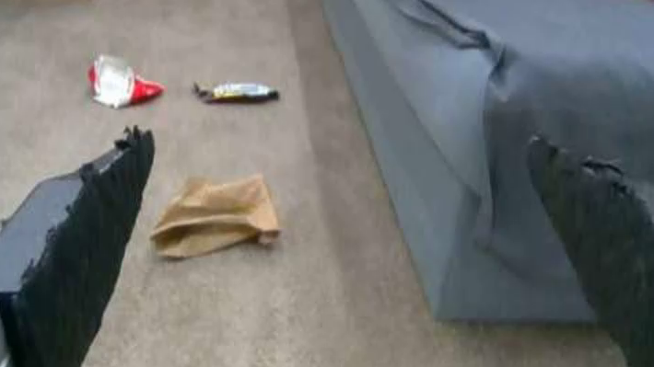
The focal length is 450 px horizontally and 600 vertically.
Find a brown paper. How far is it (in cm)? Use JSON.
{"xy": [213, 217], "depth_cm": 67.0}
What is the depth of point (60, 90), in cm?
101.2
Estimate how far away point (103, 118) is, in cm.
94.3
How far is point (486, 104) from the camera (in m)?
0.443
